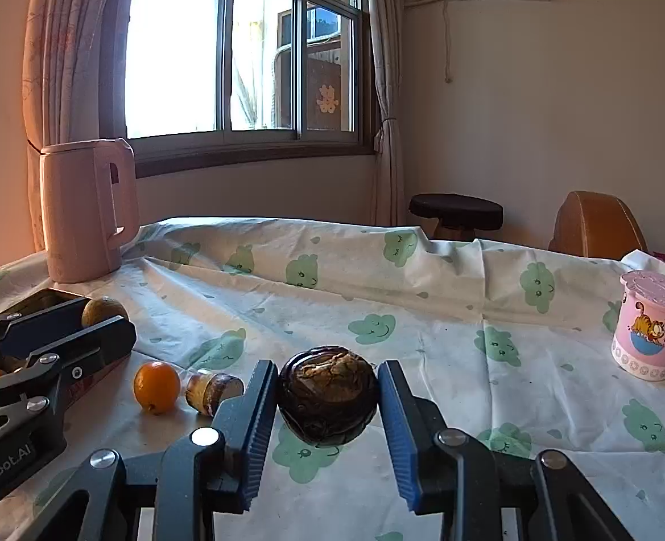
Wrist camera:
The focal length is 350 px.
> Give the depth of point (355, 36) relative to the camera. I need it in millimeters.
Close to 1991 mm.
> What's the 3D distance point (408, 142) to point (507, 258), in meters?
I get 2.316 m.
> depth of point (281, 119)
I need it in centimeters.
180.4 cm or so.
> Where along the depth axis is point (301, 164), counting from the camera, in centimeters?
That's 184.6 cm.
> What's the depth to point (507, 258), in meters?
About 0.382 m from the camera.
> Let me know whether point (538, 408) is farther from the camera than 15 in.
No.
